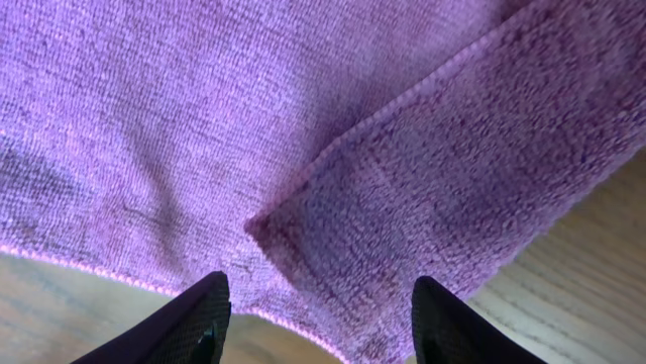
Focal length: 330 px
The end effector points straight at the purple cloth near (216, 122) after shifting 3.3 cm to the left and 4.4 cm up.
The gripper's remaining advance to be level with the purple cloth is 3.1 cm.
